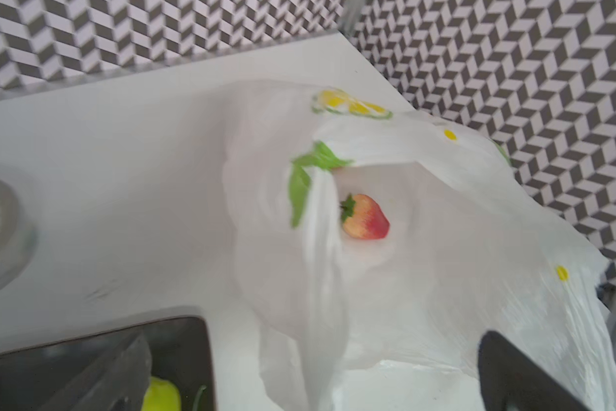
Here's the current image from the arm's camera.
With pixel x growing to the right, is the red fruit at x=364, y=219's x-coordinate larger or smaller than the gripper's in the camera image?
larger

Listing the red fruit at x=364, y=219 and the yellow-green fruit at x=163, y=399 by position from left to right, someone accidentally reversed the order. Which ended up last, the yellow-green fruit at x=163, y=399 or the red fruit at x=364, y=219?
the yellow-green fruit

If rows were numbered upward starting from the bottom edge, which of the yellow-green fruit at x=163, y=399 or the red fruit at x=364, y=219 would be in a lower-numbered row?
the yellow-green fruit

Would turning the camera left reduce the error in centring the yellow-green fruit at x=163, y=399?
yes

